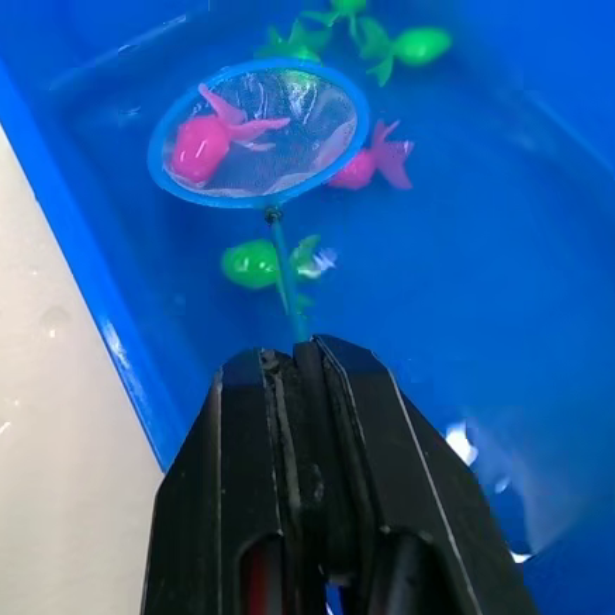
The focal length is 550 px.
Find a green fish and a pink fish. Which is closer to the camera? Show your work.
Green fish: pixel (417, 48), depth ≈ 21.7 cm
Pink fish: pixel (204, 140), depth ≈ 19.0 cm
Comparison: 19.0 < 21.7
Closer to the camera: pink fish
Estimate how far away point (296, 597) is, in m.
0.063
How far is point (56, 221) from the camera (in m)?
0.155
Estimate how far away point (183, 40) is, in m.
0.245
